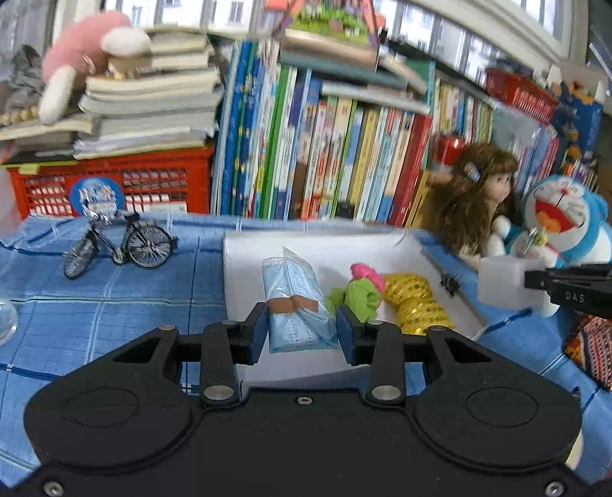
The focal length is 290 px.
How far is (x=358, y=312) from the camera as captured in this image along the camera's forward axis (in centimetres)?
26.2

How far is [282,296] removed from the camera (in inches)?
6.12

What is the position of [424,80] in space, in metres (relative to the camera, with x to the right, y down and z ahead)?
(0.220, -0.293, 0.427)

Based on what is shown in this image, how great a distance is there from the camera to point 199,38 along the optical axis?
11.68 inches

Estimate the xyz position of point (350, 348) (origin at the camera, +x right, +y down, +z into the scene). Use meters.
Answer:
(0.017, 0.040, 0.099)

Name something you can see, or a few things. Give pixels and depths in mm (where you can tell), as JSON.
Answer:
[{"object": "patterned cloth bag", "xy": [593, 350]}, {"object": "white tray", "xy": [325, 249], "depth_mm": 424}, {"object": "toy bicycle", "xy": [122, 248], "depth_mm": 332}, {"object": "red crate", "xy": [166, 161], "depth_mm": 349}, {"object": "gold mesh scrubber", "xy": [415, 304]}]

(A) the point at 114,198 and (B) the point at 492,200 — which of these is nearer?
(A) the point at 114,198

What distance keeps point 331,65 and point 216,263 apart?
33.5 centimetres

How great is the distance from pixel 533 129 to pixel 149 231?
2.406 feet

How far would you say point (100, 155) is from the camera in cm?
30.6

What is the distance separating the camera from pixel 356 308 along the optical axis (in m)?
0.263

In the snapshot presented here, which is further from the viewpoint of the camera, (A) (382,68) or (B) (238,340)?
(A) (382,68)

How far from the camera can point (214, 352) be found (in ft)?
0.256

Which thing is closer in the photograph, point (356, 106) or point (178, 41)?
point (178, 41)

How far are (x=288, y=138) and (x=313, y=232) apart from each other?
5.93 inches

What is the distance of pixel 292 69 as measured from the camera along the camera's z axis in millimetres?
361

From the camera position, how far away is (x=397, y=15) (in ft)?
1.771

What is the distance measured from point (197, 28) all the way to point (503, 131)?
63.3cm
